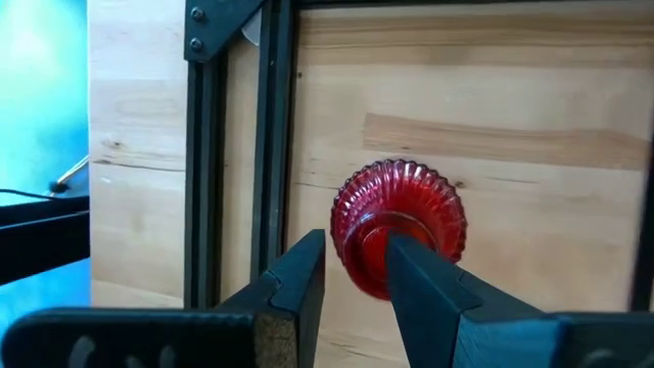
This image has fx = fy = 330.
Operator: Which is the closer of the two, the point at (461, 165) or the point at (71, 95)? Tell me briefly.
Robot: The closer one is the point at (461, 165).
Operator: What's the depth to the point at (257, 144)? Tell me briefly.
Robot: Maybe 229 millimetres.
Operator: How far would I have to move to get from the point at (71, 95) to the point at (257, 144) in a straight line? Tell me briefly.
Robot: Approximately 1510 millimetres.
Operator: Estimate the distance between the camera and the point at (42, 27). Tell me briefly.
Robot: Roughly 1310 millimetres from the viewpoint.
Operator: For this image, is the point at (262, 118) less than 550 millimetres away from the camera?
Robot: yes
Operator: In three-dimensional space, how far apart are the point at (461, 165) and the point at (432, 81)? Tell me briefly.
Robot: Somewhere around 57 millimetres.
